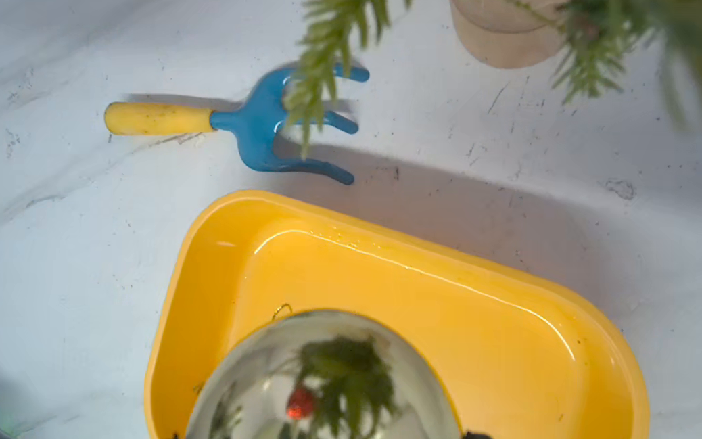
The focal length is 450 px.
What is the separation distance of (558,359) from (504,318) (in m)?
0.034

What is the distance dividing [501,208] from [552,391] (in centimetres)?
10.1

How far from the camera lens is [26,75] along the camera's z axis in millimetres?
433

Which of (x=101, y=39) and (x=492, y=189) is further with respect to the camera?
(x=101, y=39)

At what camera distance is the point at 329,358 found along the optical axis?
0.086 metres

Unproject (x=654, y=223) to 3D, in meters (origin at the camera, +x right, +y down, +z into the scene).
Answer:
(0.165, 0.002, 0.261)

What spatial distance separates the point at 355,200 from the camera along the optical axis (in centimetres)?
31.5

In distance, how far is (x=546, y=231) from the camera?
0.277 m

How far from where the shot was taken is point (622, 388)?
21.4 centimetres

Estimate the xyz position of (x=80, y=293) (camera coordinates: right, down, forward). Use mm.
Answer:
(-237, 60, 385)

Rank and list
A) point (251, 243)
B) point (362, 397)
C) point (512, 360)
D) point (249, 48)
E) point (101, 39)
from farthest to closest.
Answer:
point (101, 39) → point (249, 48) → point (251, 243) → point (512, 360) → point (362, 397)

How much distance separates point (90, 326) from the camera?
0.378 metres

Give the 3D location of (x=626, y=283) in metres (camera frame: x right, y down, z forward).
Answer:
(0.151, 0.032, 0.263)

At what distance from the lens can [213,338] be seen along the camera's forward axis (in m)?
0.322

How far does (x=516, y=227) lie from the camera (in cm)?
28.3

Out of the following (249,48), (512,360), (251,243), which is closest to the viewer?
(512,360)

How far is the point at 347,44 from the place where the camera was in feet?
0.280

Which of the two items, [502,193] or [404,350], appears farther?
[502,193]

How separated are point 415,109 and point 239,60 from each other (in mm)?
149

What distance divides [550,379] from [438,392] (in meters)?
0.206

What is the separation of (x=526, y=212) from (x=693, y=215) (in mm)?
82

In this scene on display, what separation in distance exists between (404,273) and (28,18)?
1.473ft
